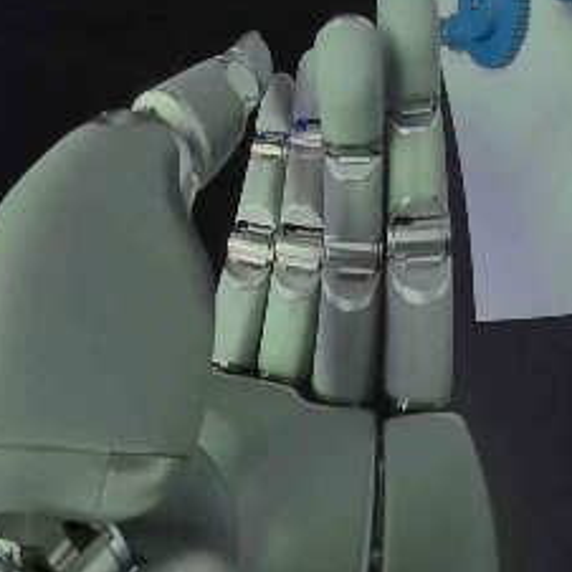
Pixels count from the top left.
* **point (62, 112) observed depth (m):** 0.627
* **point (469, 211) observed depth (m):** 0.254
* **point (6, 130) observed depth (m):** 0.625
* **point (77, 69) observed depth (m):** 0.630
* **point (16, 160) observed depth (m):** 0.623
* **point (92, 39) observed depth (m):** 0.632
